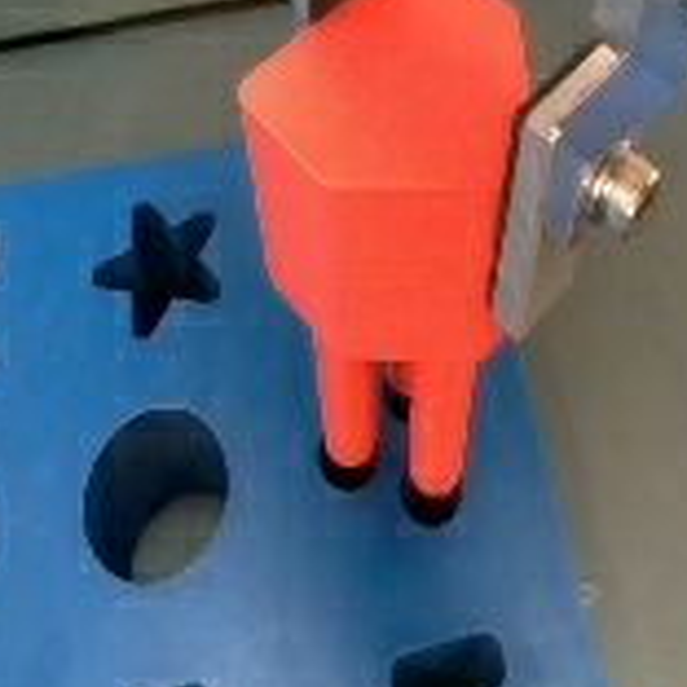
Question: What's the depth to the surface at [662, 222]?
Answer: approx. 12.4 in

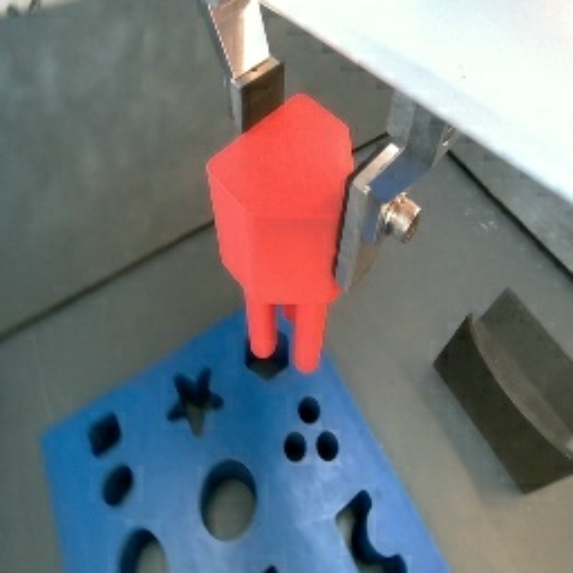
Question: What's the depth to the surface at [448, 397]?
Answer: approx. 14.4 in

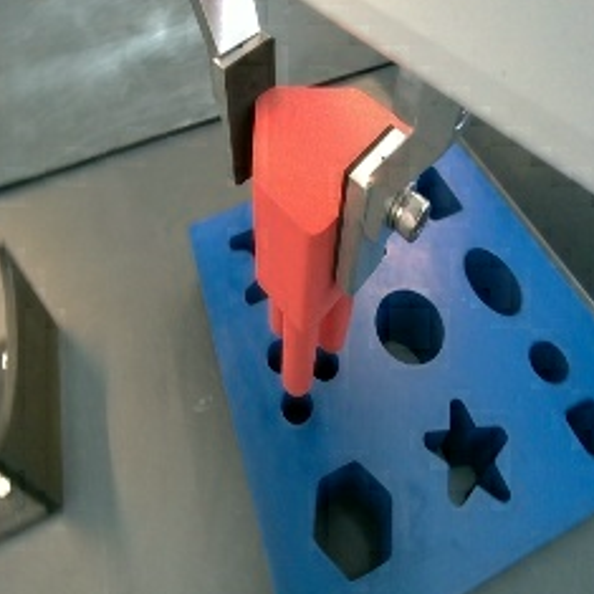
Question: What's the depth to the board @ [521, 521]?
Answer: approx. 8.0 in

